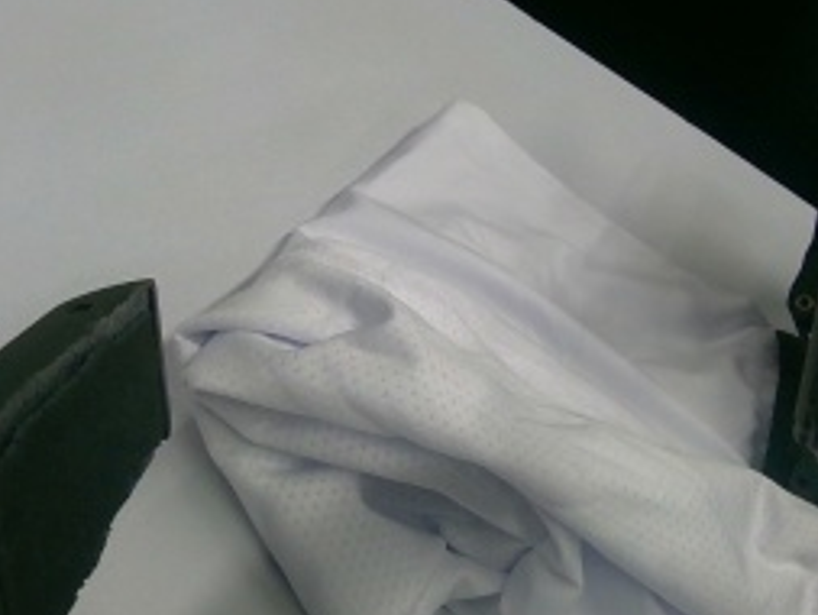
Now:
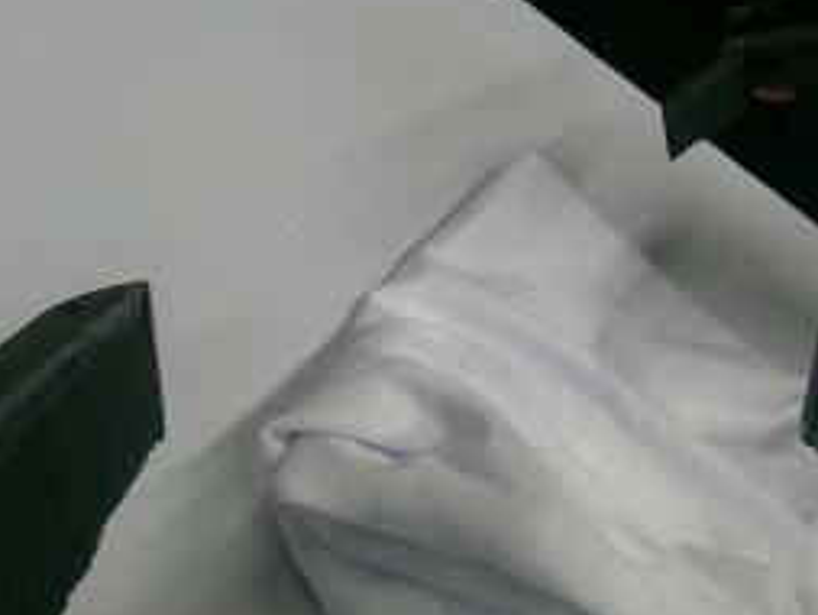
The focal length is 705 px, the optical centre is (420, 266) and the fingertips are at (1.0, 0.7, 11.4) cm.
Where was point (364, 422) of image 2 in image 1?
[273, 315]
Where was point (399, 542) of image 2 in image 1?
[310, 422]
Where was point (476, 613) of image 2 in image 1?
[395, 501]
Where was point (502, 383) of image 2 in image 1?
[423, 295]
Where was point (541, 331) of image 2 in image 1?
[472, 260]
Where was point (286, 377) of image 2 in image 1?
[210, 303]
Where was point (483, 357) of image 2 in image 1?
[404, 274]
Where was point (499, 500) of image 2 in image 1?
[409, 378]
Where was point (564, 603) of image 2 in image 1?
[481, 470]
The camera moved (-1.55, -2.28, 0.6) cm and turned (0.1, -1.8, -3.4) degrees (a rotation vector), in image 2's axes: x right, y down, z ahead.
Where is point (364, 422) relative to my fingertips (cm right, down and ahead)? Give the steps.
In image 1: (273, 315)
Lens distortion: small
Without the rotation = (273, 315) rotated by (-0.1, 1.8, 3.4) degrees = (293, 308)
Disparity in y = 308 − 422 = -114 px
Pixels from centre = 308 − 266 = 42 px
Depth = (focal length × move down − pixels from centre × move ahead) / disparity = (705 × (-2.28) − 42 × 0.6) / (-114) = (-1607.4 − 25.2) / (-114) = -1632.6 / (-114) = 14.3 cm
Right of the camera = (x − centre x) × depth / focal length = (364 − 420) × 14.3 / 705 = -1.1 cm
Down from the camera = (y − centre y) × depth / focal length = (422 − 266) × 14.3 / 705 = 3.2 cm
From the fingertips = (right, down, depth) − fingertips = (-1.1, 3.2, 14.3) − (1.0, 0.7, 11.4) = (-2.1, 2.5, 2.9) cm
If I closed now, would that point be between the fingertips? no
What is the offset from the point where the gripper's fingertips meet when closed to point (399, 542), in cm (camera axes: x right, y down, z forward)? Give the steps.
In image 1: (310, 422)
Lens distortion: small
Without the rotation = (310, 422) rotated by (-0.1, 1.8, 3.4) degrees = (323, 416)
Disparity in y = 416 − 542 = -126 px
Pixels from centre = 416 − 266 = 150 px
Depth = (focal length × move down − pixels from centre × move ahead) / disparity = (705 × (-2.28) − 150 × 0.6) / (-126) = (-1607.4 − 90) / (-126) = -1697.4 / (-126) = 13.5 cm
Right of the camera = (x − centre x) × depth / focal length = (399 − 420) × 13.5 / 705 = -0.4 cm
Down from the camera = (y − centre y) × depth / focal length = (542 − 266) × 13.5 / 705 = 5.3 cm
From the fingertips = (right, down, depth) − fingertips = (-0.4, 5.3, 13.5) − (1.0, 0.7, 11.4) = (-1.4, 4.6, 2.1) cm
If I closed now, would that point be between the fingertips? no
